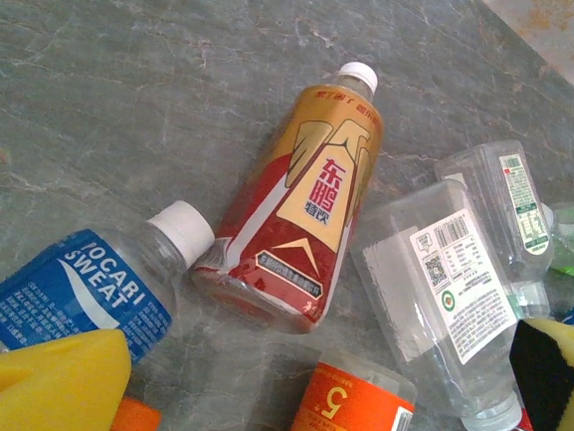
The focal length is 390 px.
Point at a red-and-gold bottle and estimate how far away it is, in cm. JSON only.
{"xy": [298, 215], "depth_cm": 19.6}
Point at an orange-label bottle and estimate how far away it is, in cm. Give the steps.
Position in the image: (353, 399)
Opposite edges: (305, 391), (416, 391)
Size in pixels = 416 − 305 = 111 px
Real size ≈ 5.9 cm
Distance = focal length × real size / size in pixels = 390 × 5.9 / 111 = 20.7 cm
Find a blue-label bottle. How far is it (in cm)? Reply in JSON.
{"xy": [85, 285], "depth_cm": 14.9}
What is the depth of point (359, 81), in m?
0.269
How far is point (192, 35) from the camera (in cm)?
27.3
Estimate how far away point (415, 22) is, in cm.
39.1
